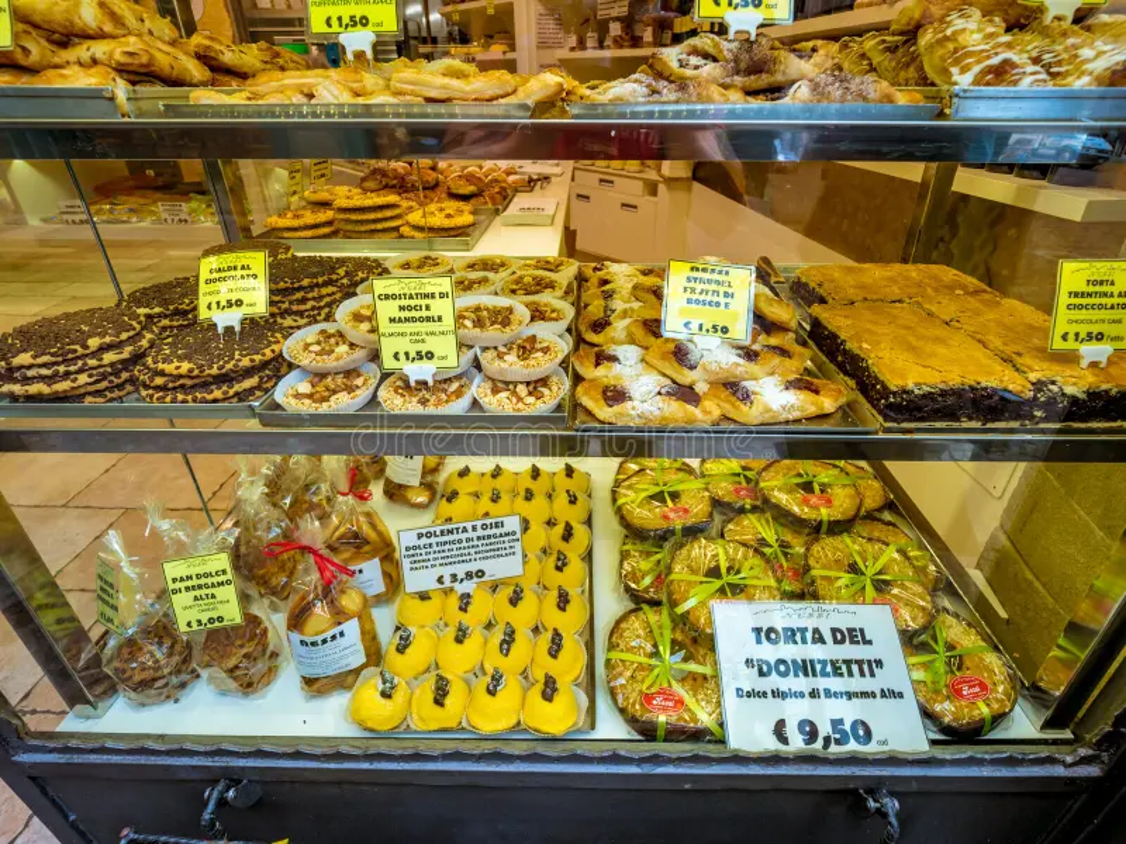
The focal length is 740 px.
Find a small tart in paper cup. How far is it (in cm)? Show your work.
Location: (317, 379)
Edge pixels: (273, 395), (377, 384)
Apparent span = sqrt((377 - 273)^2 + (395 - 384)^2) = 105 px
True span ≈ 11.1 cm
Depth = focal length * true span / apparent span = 740 * 11.1 / 105 = 78.2 cm
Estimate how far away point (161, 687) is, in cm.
87.0
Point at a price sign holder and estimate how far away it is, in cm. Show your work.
Location: (815, 680)
Edge pixels: (717, 649), (916, 711)
Apparent span = sqrt((916 - 717)^2 + (711 - 649)^2) = 208 px
True span ≈ 22.7 cm
Depth = focal length * true span / apparent span = 740 * 22.7 / 208 = 80.8 cm
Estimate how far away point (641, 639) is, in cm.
88.1
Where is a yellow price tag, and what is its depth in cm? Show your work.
Location: (708, 301)
Edge pixels: (665, 297), (752, 305)
Apparent span = sqrt((752 - 665)^2 + (305 - 297)^2) = 87 px
True span ≈ 9.1 cm
Depth = focal length * true span / apparent span = 740 * 9.1 / 87 = 77.4 cm
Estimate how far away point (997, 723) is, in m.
0.81
